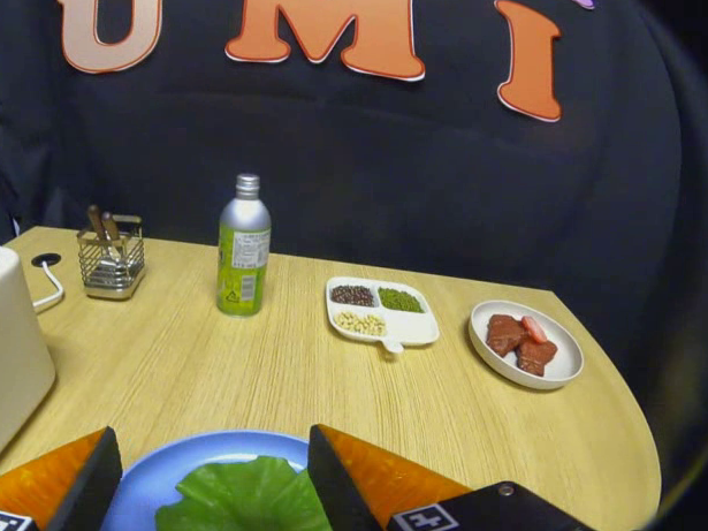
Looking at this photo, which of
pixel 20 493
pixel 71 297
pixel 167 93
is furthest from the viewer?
pixel 167 93

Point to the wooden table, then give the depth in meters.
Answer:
[217,370], 0.364 meters

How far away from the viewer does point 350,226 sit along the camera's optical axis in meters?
0.746

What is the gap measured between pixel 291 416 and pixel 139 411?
145 millimetres

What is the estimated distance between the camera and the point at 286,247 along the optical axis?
76.7cm

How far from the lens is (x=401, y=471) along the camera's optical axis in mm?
107

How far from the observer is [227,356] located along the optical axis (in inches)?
15.37

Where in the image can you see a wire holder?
(111, 257)

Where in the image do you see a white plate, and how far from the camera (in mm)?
(525, 342), 510 mm

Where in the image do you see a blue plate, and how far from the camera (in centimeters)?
[142,525], 16.7 centimeters

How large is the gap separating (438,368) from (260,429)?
241mm

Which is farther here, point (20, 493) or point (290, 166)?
point (290, 166)

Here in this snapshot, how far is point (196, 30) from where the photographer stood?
0.543m

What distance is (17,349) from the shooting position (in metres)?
0.196

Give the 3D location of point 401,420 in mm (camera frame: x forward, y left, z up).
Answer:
(359, -60, -177)

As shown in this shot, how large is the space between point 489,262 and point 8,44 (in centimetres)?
130.0

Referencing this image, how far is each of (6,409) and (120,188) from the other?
0.699 meters

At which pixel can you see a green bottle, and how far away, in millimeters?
[244, 249], 426 millimeters

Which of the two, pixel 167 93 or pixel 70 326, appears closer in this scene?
pixel 70 326

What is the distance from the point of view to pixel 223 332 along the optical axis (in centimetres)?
43.0

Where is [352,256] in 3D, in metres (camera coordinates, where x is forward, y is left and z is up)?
(0.776, 0.001, 0.021)

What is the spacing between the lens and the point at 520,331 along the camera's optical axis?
0.525 meters
